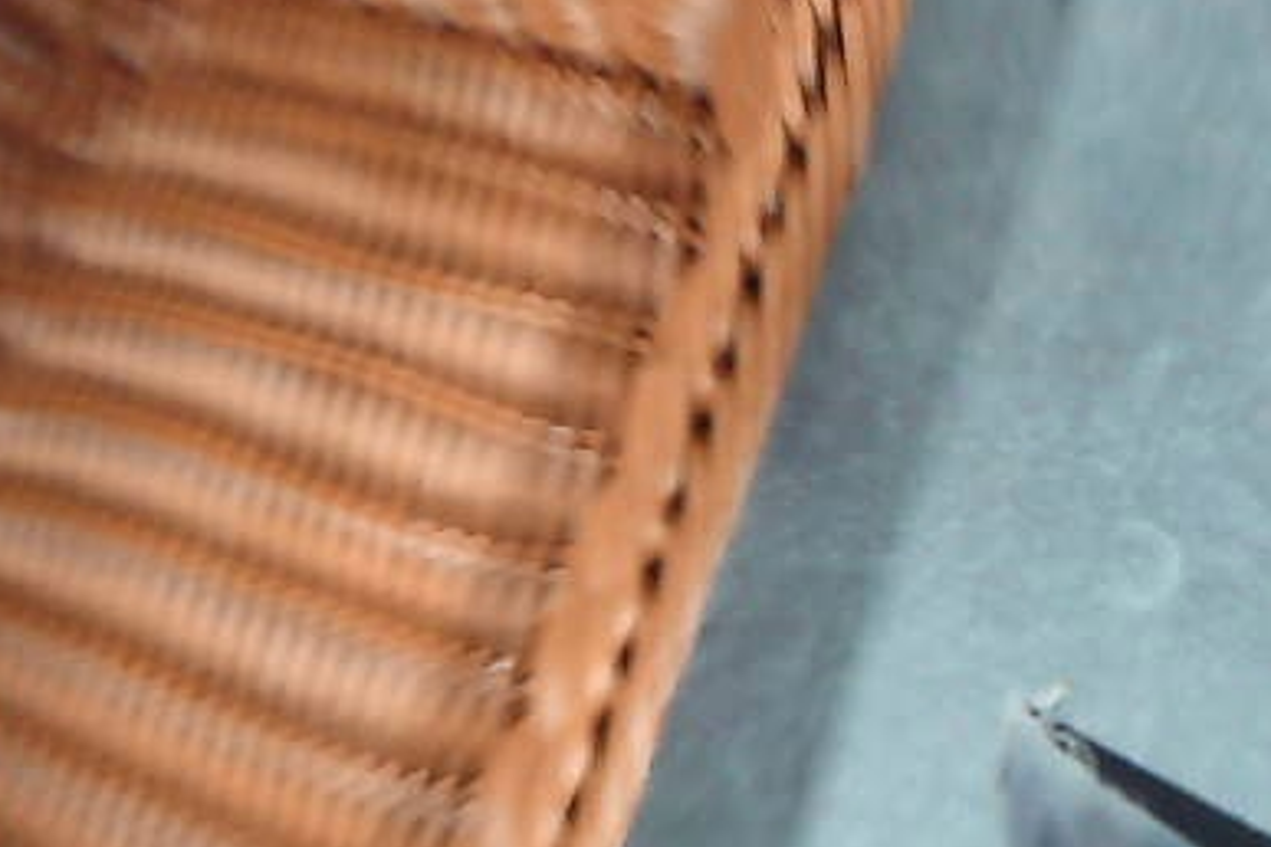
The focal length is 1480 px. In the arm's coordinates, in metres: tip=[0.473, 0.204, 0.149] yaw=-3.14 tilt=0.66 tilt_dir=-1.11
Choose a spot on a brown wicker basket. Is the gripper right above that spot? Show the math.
Brown wicker basket: at (221, 323)
Going straight down, the gripper lands at: (752, 750)
Gap right in the image ≈ -0.100 m
Gap up in the image ≈ 0.080 m
Image right, in the arm's axes = (cos(yaw), sin(yaw)) = (cos(-3.14), sin(-3.14)) = (-1.000, -0.002)
Image up, in the arm's axes = (-sin(yaw), cos(yaw)) = (0.002, -1.000)
Move = gap right · image right + gap up · image up = -0.100 · (-1.000, -0.002) + 0.080 · (0.002, -1.000) = (0.100, -0.080) m
New position = tip + move = (0.473, 0.204) + (0.100, -0.080) = (0.573, 0.124) m
Length of the move = √(0.100² + (-0.080)²) = 0.128 m
Lined up (within 0.02 m)? 0.128 ≥ 0.02, so no
